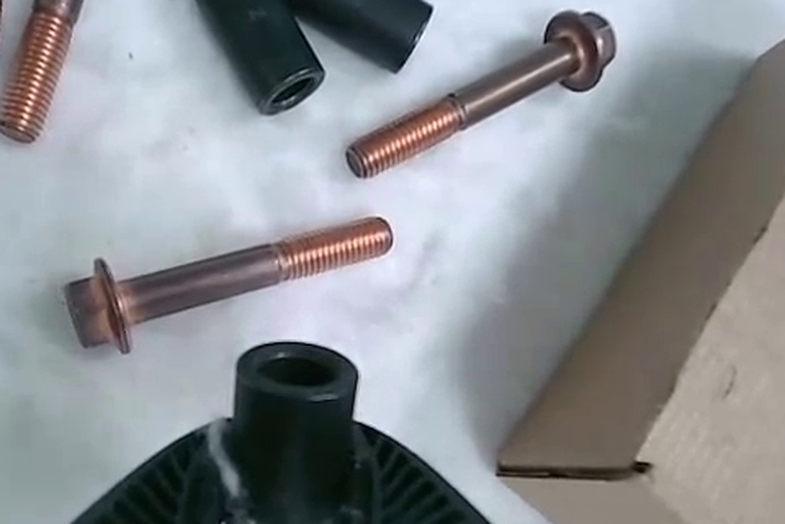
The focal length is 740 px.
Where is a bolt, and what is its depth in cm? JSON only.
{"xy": [579, 48], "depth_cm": 18.7}
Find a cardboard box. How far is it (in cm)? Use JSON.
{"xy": [677, 347], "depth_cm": 14.7}
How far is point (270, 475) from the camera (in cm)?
11.4
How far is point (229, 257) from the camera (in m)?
0.164
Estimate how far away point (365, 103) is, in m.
0.187
